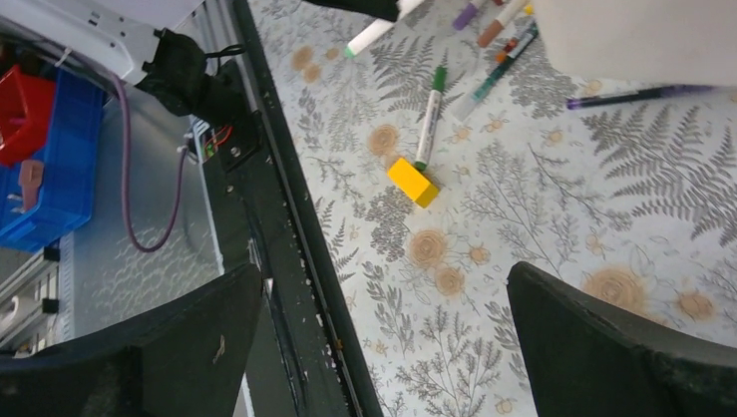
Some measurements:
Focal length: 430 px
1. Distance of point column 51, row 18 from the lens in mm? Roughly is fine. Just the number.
471
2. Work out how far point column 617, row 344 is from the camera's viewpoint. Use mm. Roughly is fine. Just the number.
77
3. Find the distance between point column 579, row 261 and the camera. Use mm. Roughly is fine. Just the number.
359
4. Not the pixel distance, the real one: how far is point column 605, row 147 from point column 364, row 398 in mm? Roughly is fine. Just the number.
332
